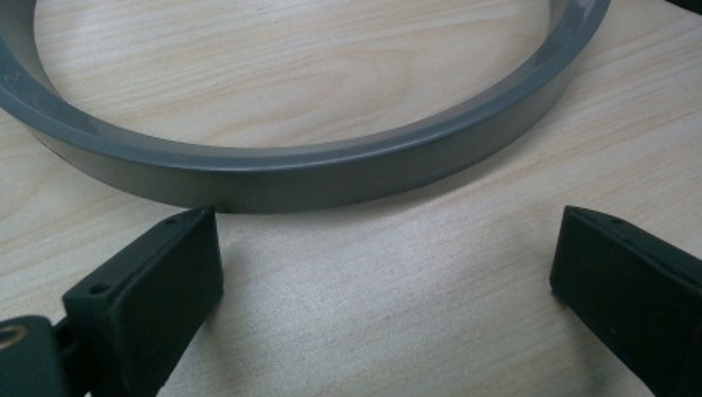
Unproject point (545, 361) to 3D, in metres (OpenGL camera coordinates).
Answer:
(0.049, -0.041, -0.089)

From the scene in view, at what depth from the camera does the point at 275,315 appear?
0.308ft

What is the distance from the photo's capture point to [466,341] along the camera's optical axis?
0.300 feet

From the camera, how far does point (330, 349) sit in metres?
0.090

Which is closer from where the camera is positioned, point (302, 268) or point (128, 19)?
point (302, 268)

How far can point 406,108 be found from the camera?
126 millimetres

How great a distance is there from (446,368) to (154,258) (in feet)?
0.233

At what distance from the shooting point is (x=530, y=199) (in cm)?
11.0

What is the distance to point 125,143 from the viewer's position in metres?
0.092

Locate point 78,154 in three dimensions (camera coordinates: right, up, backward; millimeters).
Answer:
(-75, 12, -98)

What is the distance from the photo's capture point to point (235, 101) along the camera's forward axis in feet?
0.416

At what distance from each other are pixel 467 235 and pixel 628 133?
0.072 m

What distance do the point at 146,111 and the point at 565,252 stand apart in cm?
13.5

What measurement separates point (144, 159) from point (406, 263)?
0.243 ft

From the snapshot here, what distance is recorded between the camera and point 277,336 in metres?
0.092

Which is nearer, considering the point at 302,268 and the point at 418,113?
the point at 302,268

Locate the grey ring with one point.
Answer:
(290, 171)

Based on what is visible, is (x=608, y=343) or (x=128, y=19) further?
(x=128, y=19)
